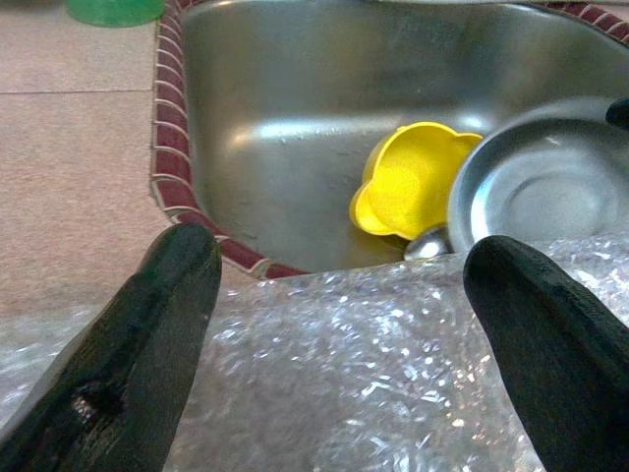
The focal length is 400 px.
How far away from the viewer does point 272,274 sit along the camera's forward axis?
12.8 cm

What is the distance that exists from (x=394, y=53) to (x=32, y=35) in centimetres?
31.3

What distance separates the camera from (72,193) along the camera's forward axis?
0.493ft

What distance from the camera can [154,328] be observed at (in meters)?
0.065

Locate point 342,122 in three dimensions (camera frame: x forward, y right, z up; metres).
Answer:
(0.446, 0.030, 0.127)

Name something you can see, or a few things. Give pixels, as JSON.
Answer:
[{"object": "steel bowl", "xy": [550, 197]}]

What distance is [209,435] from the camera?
87mm

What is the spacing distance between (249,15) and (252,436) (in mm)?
352

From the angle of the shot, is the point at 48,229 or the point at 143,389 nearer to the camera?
the point at 143,389

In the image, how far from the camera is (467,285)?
10.3 centimetres

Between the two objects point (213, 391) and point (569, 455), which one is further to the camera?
point (213, 391)

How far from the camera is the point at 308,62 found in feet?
1.283

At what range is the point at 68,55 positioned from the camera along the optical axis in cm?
21.9

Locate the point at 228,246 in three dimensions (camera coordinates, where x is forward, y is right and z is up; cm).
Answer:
(13.8, -3.1, -0.4)

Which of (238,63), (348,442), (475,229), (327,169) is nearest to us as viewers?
(348,442)

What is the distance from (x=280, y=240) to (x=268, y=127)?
14.1cm

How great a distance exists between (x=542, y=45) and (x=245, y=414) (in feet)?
1.570

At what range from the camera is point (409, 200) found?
36.4cm
